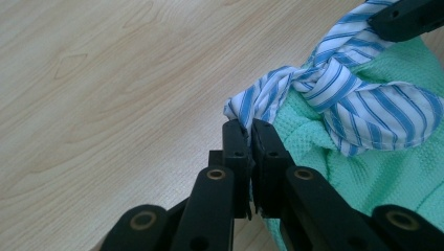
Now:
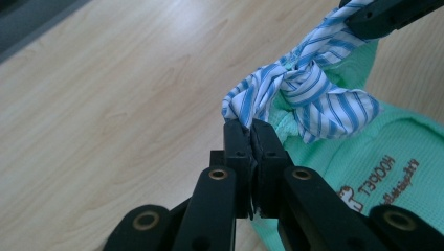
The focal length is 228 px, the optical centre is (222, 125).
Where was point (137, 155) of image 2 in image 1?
[99, 108]
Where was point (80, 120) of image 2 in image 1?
[24, 59]
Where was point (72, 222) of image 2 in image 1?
[7, 187]
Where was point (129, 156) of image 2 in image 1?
[88, 108]
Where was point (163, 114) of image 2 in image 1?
[136, 58]
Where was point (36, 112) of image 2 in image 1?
out of view
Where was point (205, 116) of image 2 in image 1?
[190, 65]
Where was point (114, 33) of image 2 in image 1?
out of view
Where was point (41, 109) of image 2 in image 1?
out of view
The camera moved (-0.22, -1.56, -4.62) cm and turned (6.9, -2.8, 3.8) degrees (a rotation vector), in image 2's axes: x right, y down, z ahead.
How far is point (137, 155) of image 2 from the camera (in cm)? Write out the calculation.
Same point in image 1: (99, 108)
Lens distortion: small
With the camera's turn undone = (99, 108) rotated by (-6.9, 2.8, -3.8) degrees = (113, 143)
Shift in x = 113 - 137 = -24 px
Pixels from centre = 113 - 222 = -109 px
Depth = (focal length · move right - pixels from centre · move ahead) / shift = (228 · (-0.22) - (-109) · (-4.62)) / (-24) = (-50.16 - 503.58) / (-24) = -553.74 / (-24) = 23.1 cm
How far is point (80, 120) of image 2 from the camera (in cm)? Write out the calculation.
Same point in image 1: (24, 59)
Lens distortion: small
With the camera's turn undone = (24, 59) rotated by (-6.9, 2.8, -3.8) degrees = (44, 102)
Shift in x = 44 - 80 = -36 px
Pixels from centre = 44 - 222 = -178 px
Depth = (focal length · move right - pixels from centre · move ahead) / shift = (228 · (-0.22) - (-178) · (-4.62)) / (-36) = (-50.16 - 822.36) / (-36) = -872.52 / (-36) = 24.2 cm
